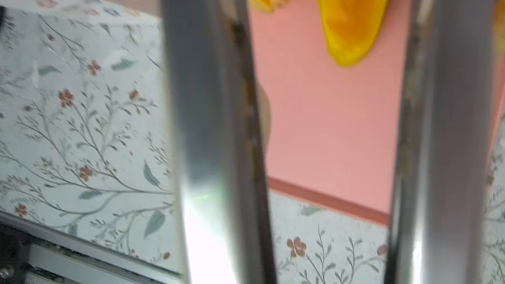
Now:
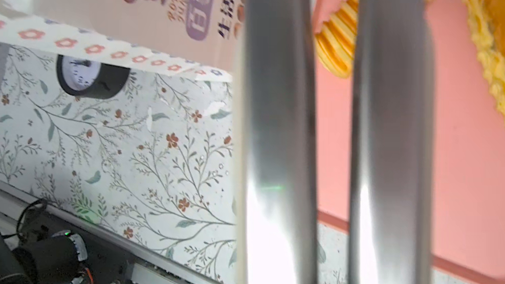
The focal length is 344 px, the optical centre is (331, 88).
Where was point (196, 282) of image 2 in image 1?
[107, 260]
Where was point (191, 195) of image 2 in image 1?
[93, 161]
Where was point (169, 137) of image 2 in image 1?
[62, 95]
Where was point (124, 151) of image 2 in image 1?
[6, 114]
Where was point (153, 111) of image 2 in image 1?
[40, 64]
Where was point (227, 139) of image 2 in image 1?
[134, 94]
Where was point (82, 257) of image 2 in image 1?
out of view
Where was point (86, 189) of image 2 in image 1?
out of view
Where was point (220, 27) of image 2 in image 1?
out of view
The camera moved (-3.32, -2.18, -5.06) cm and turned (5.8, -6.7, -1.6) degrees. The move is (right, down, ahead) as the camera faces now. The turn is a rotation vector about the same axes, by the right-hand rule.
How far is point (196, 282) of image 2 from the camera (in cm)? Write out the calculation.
Match in image 1: (107, 260)
Lens distortion: small, but non-square pixels can throw off triangulation
Depth by eye ≈ 41.5 cm
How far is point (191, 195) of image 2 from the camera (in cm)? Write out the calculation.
Match in image 1: (93, 161)
Lens distortion: small, but non-square pixels can throw off triangulation
Depth by eye ≈ 43.0 cm
